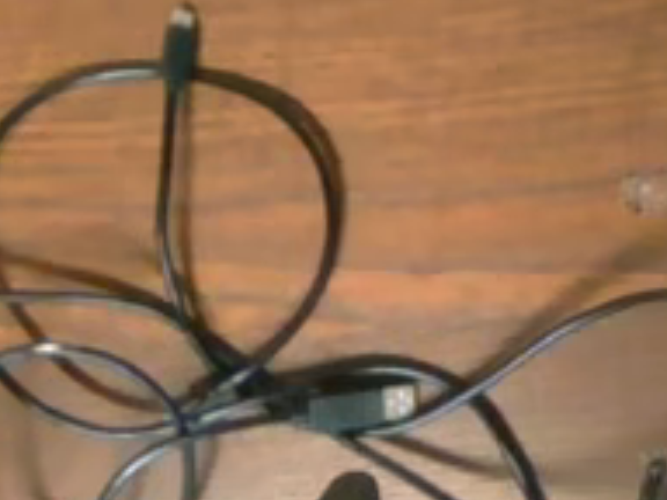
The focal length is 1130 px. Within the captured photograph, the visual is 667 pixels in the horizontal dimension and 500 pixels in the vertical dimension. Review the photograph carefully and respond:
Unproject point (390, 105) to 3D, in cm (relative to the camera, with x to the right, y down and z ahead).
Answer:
(2.3, -5.6, 43.6)

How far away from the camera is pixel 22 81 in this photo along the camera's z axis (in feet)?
1.53

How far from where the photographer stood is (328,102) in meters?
0.44

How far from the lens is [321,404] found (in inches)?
17.19

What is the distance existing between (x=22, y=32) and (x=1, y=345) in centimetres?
12.4

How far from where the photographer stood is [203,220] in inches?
17.72

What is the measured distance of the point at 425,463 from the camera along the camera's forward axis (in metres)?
0.43

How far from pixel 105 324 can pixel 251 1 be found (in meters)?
0.14

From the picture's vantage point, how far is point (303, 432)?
17.27 inches

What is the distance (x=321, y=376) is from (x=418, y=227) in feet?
0.22

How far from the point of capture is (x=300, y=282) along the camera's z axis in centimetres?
44.1

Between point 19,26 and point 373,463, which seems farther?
point 19,26

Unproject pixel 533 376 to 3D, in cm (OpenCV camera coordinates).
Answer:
(7.6, 4.7, 42.2)

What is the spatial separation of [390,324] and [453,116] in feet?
0.27

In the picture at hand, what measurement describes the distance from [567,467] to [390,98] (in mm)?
155

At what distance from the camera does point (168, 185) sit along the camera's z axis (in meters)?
0.45

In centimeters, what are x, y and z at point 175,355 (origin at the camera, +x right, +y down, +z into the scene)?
(-5.9, 4.0, 45.0)

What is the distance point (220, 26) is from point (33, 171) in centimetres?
9.4

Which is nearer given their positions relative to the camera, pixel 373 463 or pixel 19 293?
pixel 373 463

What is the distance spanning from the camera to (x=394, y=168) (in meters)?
0.43
